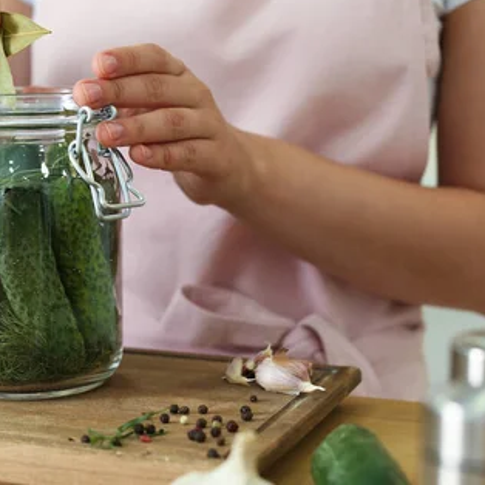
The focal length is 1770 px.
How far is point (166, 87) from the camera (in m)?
1.000
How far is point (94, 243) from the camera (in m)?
0.988
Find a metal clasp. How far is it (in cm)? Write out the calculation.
Location: (116, 162)
Endpoints: (81, 108), (122, 218)
Span in pixels = √((122 - 81)² + (218 - 108)²) = 117 px
True span ≈ 6.6 cm
Depth = focal length · true span / span in pixels = 1770 · 6.6 / 117 = 99.8 cm
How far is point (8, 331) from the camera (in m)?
0.965
